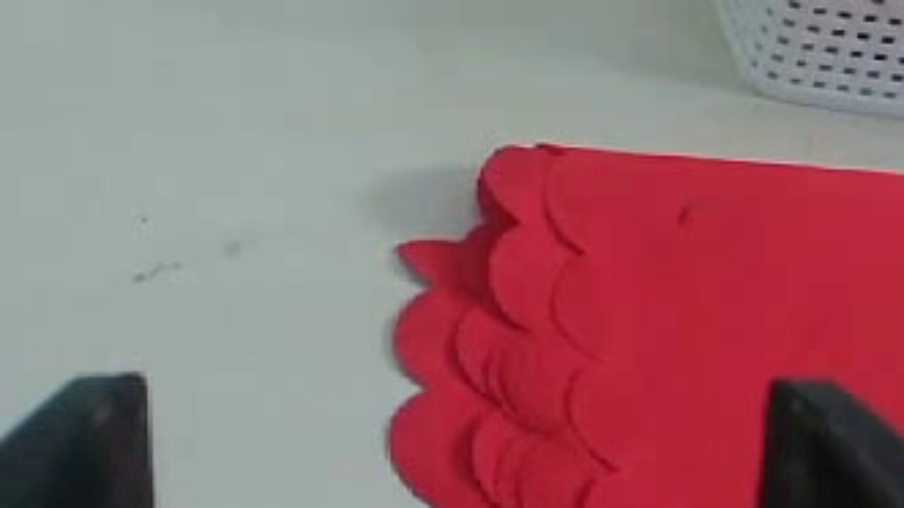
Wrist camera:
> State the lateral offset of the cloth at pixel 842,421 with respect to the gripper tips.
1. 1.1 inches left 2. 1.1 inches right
2.
